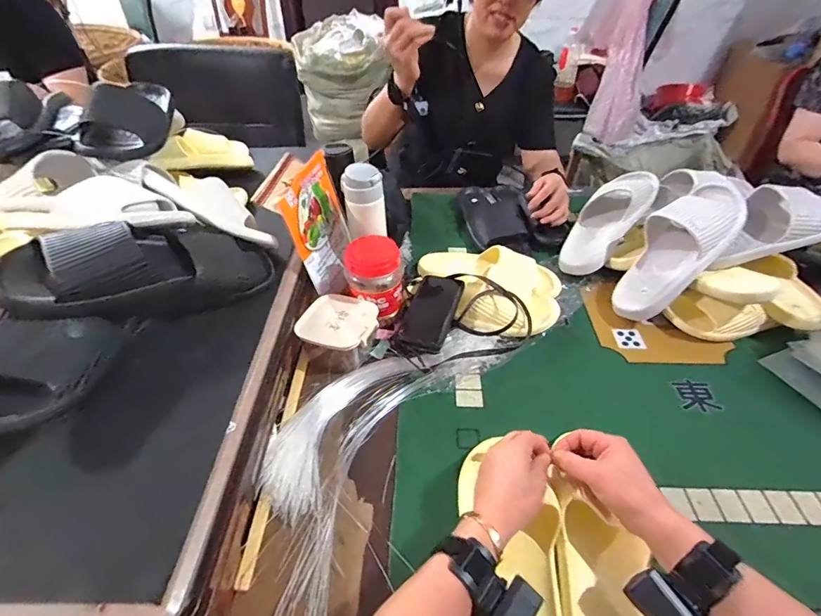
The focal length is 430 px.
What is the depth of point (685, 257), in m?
0.703
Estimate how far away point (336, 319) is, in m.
0.665
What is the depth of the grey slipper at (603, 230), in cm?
87.8
